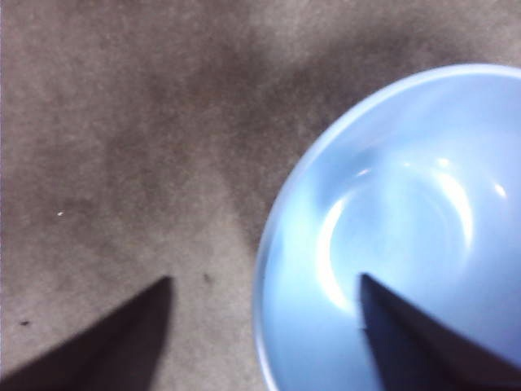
[request] Where is the bowl near (407, 227) left-right relative to the gripper fingers, and how far, in centimetres? Just the number. Use signs: + is left.
[reply] -5.9
[request] tcp to the bowl near (407, 227) along the approach axis, how far
Use centimetres. Just the number.
[reply] 3.8
